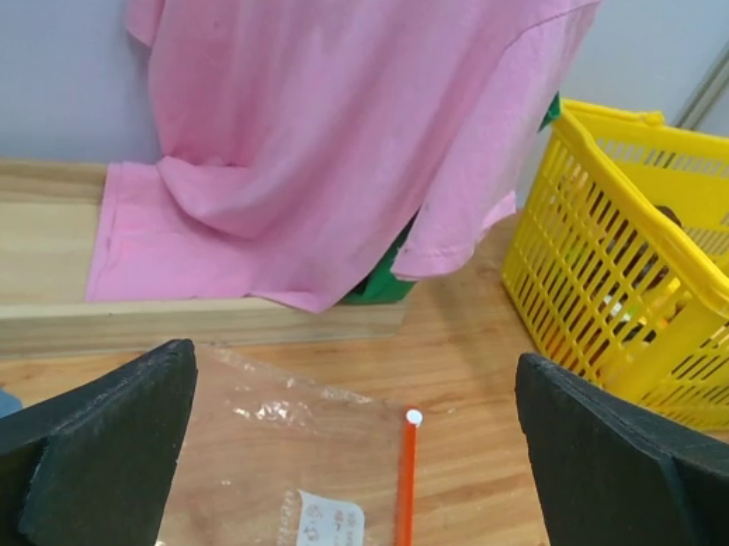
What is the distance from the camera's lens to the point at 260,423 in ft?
1.59

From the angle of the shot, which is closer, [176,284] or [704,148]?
[176,284]

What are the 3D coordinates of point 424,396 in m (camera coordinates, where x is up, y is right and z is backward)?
(-0.127, 0.061, -0.559)

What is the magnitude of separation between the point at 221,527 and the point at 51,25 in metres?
0.50

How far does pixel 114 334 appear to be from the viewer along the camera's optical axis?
1.592 ft

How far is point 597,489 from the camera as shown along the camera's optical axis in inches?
3.77

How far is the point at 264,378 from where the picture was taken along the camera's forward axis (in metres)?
0.52

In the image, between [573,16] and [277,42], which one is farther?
[277,42]

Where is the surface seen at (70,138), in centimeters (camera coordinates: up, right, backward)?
(15.3, -33.3, -61.6)

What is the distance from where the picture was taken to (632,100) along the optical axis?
2.886 feet

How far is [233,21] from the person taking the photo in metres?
0.54

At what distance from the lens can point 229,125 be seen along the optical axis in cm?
63.0

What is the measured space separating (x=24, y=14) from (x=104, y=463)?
22.92 inches

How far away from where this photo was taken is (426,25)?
1.327 ft

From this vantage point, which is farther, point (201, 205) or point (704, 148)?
point (704, 148)

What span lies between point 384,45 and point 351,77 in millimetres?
39

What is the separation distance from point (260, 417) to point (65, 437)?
42.2 centimetres

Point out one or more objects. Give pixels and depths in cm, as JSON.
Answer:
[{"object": "bag", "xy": [249, 468], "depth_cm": 45.1}]
